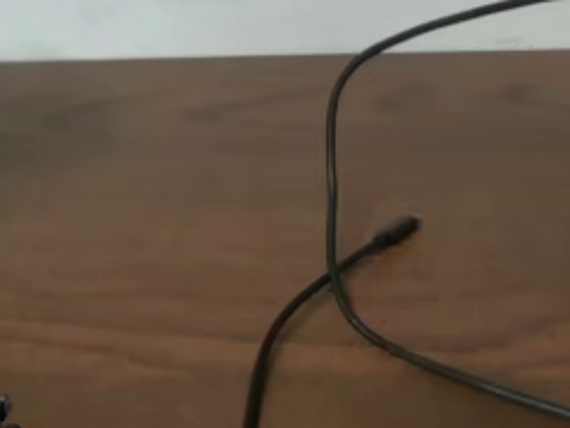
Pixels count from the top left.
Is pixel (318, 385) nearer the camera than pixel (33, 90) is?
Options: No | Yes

Yes

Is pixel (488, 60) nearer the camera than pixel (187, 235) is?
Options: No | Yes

No

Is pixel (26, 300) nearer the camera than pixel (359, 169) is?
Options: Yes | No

Yes

